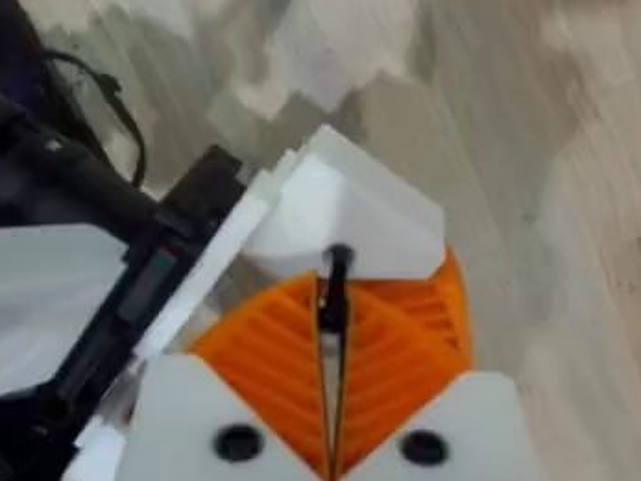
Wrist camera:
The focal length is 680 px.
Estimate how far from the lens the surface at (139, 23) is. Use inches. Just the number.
14.8
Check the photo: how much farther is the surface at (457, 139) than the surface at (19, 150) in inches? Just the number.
6.2
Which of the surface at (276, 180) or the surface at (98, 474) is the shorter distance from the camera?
surface at (276, 180)
